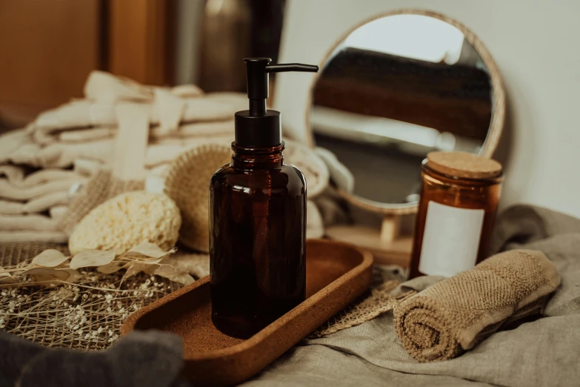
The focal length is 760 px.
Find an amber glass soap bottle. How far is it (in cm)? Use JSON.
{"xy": [256, 218], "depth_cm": 54.6}
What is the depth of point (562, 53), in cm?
70.0
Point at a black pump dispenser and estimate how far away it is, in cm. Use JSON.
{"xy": [258, 114], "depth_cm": 53.8}
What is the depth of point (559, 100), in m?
0.709
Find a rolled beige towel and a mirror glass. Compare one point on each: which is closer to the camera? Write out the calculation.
Rolled beige towel: at (474, 305), depth ≈ 54.2 cm
Mirror glass: at (398, 105), depth ≈ 73.9 cm
Comparison: 54.2 < 73.9
Closer: rolled beige towel
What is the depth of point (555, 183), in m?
0.726
